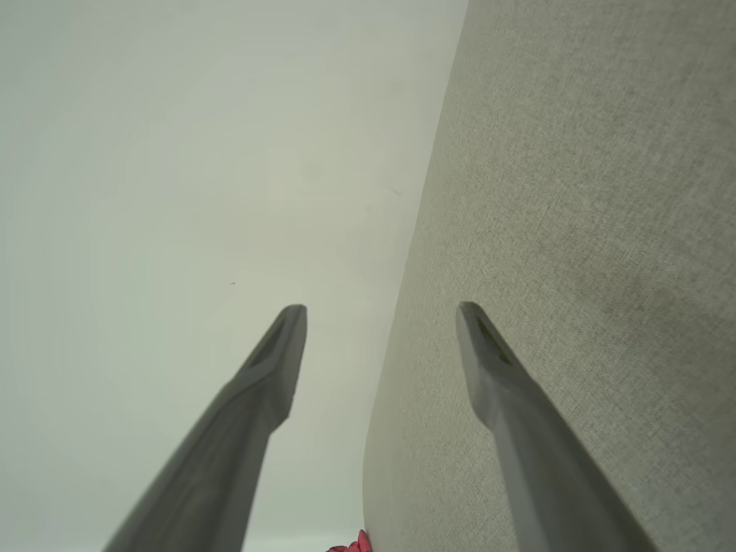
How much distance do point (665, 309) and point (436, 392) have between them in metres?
0.203

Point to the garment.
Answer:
[356, 544]

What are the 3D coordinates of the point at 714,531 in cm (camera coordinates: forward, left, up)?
(9.6, -10.6, -7.8)

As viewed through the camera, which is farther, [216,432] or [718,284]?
[718,284]

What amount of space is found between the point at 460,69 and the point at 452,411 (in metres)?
0.282

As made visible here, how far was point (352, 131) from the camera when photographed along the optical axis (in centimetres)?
54.6

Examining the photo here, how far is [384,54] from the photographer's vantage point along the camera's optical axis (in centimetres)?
49.9

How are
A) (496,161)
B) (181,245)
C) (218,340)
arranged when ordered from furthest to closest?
(218,340), (181,245), (496,161)

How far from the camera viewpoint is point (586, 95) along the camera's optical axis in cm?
15.7

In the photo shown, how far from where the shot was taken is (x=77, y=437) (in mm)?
820

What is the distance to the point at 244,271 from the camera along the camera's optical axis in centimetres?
65.2

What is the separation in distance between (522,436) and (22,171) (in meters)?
0.710

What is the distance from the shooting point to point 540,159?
0.187m

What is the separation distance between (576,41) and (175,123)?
0.510 meters

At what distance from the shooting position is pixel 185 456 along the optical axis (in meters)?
0.066

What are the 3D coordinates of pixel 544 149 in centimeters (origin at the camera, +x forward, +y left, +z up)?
(18.4, -8.8, 6.3)

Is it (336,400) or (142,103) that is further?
(336,400)

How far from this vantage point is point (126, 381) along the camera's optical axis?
0.760 m
